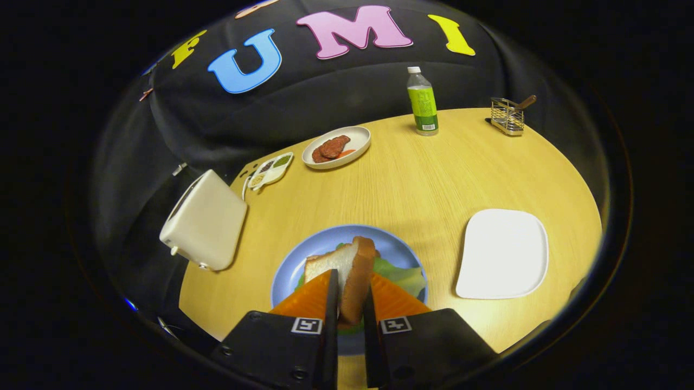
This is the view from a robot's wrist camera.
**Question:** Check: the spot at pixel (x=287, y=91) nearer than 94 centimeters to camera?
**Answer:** Yes.

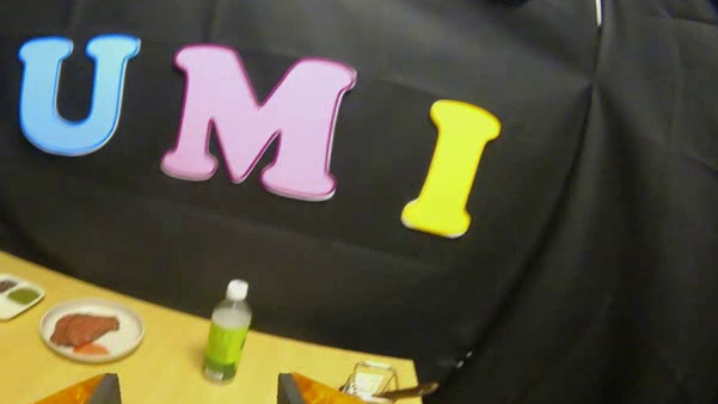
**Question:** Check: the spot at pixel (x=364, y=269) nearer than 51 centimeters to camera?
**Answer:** No.

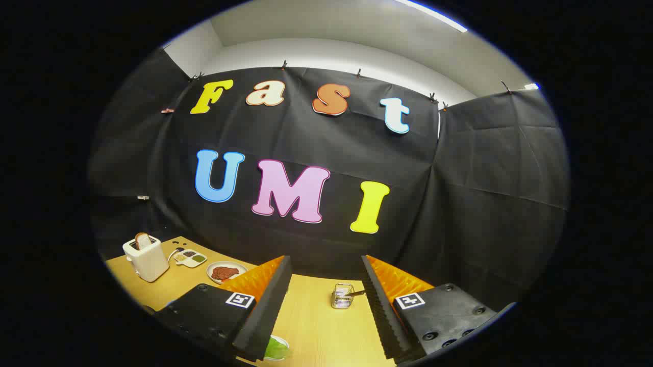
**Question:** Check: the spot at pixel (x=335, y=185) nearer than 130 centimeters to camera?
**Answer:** Yes.

